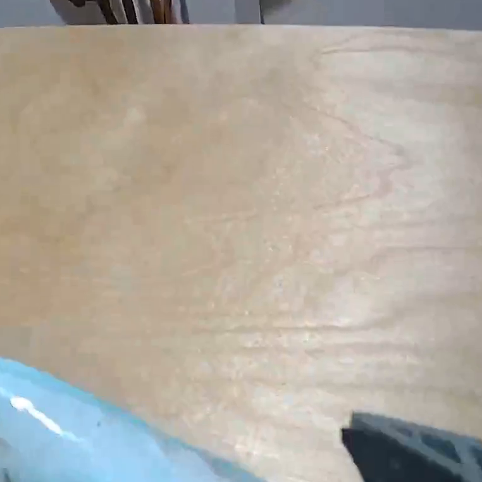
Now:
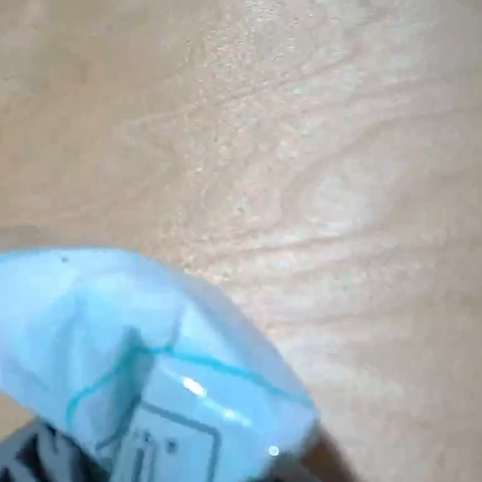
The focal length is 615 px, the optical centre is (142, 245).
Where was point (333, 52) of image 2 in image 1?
[366, 187]
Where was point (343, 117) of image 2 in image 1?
[365, 240]
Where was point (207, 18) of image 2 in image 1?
[272, 144]
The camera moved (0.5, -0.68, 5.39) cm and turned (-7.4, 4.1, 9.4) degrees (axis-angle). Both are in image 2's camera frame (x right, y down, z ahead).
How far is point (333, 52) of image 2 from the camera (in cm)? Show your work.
In image 1: (366, 187)
Lens distortion: small
With the camera's turn undone = (366, 187) rotated by (7.4, -4.1, -9.4) degrees = (303, 75)
Parallax in x = 303 - 333 = -30 px
Pixels from centre = 303 - 142 = 161 px
Depth = (focal length * move right - pixels from centre * move ahead) / parallax = (615 * 0.5 - 161 * 5.39) / (-30) = (307.5 - 867.79) / (-30) = -560.29 / (-30) = 18.7 cm
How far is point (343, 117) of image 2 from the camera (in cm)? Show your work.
In image 1: (365, 240)
Lens distortion: small
With the camera's turn undone = (365, 240) rotated by (7.4, -4.1, -9.4) degrees = (309, 129)
Parallax in x = 309 - 343 = -34 px
Pixels from centre = 309 - 142 = 167 px
Depth = (focal length * move right - pixels from centre * move ahead) / parallax = (615 * 0.5 - 167 * 5.39) / (-34) = (307.5 - 900.13) / (-34) = -592.63 / (-34) = 17.4 cm
